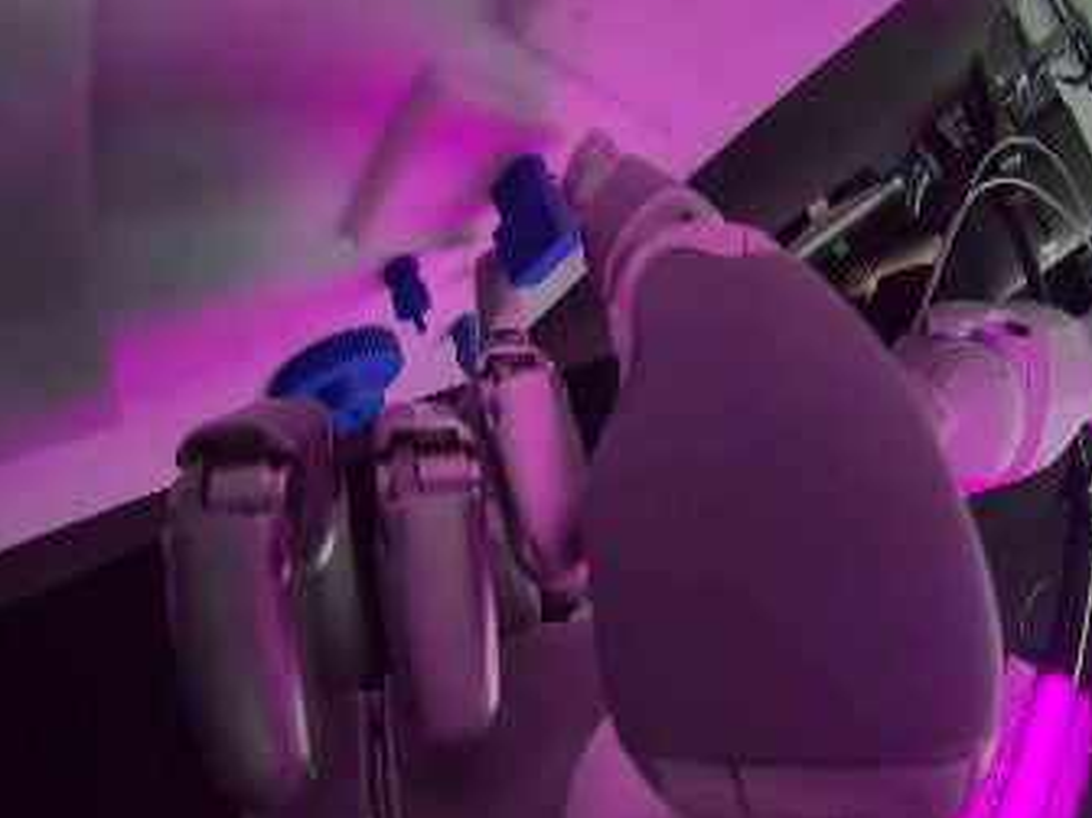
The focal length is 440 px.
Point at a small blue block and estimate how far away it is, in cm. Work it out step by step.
Pixel: (536, 233)
Opposite edges: (505, 168), (551, 269)
Size in the image = √((551 - 505)² + (269 - 168)²) = 111 px
Real size ≈ 3.0 cm
Depth = focal length × real size / size in the image = 440 × 3.0 / 111 = 11.9 cm
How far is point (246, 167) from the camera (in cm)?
7.1
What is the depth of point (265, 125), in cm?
6.7
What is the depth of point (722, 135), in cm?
19.4
